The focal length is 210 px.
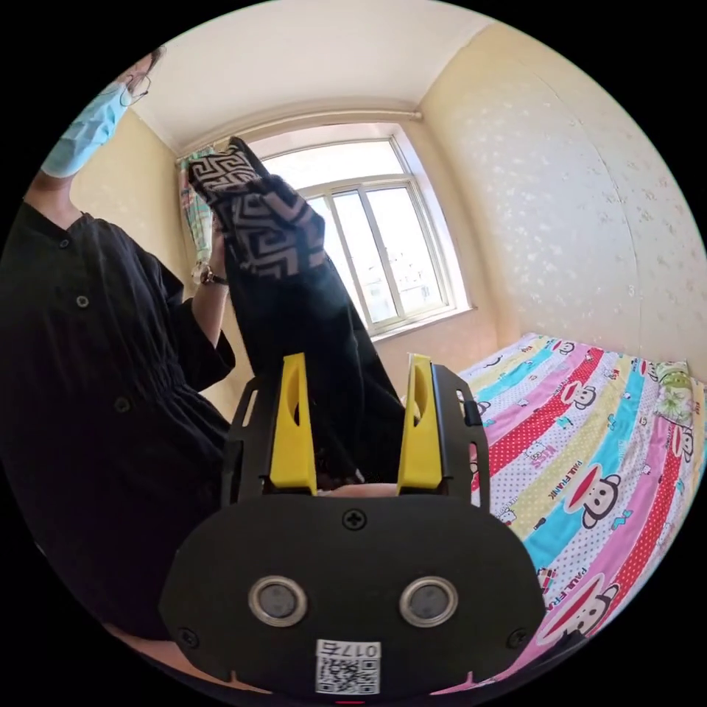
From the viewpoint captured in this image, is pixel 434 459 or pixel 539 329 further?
pixel 539 329

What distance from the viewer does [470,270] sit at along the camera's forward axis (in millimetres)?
1557

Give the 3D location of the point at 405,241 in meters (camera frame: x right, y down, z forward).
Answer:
(0.469, -1.093, 1.705)

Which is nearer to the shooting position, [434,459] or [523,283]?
[434,459]

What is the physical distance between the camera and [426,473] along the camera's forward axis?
61 millimetres

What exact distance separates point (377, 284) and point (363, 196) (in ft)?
2.843

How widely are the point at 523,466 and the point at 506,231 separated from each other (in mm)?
1597

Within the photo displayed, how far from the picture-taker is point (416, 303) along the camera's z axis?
6.006 ft

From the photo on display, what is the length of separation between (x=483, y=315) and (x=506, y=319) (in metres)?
0.215

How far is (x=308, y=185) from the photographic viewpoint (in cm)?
148.0

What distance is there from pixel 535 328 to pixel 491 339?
477 mm

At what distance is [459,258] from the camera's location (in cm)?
152.7

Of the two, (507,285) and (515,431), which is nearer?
(515,431)

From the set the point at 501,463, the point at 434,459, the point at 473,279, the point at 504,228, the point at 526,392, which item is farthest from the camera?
the point at 473,279

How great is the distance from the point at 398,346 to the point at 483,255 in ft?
3.771

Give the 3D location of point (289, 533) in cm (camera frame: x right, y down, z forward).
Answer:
(-1.7, 4.4, 4.0)

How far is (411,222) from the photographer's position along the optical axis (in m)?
1.668

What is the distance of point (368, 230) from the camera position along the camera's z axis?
162.9 centimetres

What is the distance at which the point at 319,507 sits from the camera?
1.83 inches

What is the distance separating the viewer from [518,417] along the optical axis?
2.350ft

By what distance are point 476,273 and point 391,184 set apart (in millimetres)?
1174

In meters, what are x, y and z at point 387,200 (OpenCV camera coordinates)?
(0.304, -1.503, 1.602)

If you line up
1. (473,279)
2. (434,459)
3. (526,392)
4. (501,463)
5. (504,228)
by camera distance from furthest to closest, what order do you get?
(473,279), (504,228), (526,392), (501,463), (434,459)
